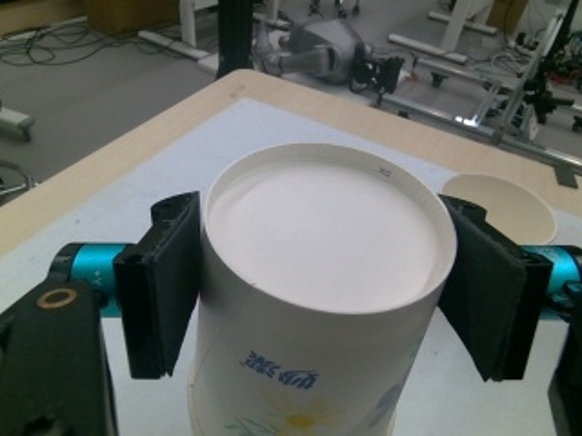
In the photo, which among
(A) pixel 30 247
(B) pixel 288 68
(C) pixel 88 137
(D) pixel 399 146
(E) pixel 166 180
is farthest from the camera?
(B) pixel 288 68

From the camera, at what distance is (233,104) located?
0.507 m

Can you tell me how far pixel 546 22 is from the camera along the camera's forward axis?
2.725 metres

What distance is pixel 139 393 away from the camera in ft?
0.737

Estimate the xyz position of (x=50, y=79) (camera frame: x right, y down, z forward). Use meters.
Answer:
(-1.107, -0.639, 1.766)

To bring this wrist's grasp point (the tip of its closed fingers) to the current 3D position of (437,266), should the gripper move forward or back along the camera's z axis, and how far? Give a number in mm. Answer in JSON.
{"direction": "back", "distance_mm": 35}

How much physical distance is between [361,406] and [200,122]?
0.431 m

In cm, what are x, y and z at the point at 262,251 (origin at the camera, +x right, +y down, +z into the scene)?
(-0.5, 0.6, 7.6)

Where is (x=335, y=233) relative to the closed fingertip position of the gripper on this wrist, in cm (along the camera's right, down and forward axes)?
(0.3, -0.4, -3.2)

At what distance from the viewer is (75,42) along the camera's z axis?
6.794ft

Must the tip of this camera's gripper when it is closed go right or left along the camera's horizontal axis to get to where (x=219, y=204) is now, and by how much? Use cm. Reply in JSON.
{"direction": "left", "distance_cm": 2.1}

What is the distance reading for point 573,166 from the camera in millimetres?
1586

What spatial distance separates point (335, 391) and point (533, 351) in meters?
0.264

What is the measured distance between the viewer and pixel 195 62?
2.037m

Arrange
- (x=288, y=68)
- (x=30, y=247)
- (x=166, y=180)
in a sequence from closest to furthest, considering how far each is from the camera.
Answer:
1. (x=30, y=247)
2. (x=166, y=180)
3. (x=288, y=68)

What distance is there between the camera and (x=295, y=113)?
49.6cm

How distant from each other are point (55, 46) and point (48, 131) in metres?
0.859

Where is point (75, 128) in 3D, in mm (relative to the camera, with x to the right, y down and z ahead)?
(-840, -351, 1504)

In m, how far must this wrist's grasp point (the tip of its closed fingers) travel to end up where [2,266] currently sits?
0.271

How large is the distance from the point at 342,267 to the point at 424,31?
3.077 m

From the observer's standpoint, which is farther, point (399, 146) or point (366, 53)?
point (366, 53)

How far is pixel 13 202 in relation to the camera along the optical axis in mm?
346

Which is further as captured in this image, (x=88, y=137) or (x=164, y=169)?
(x=88, y=137)

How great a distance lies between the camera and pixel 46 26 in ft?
7.068

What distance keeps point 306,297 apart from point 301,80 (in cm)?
190.2

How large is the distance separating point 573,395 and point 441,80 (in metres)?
2.314

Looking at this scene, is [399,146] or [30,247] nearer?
[30,247]
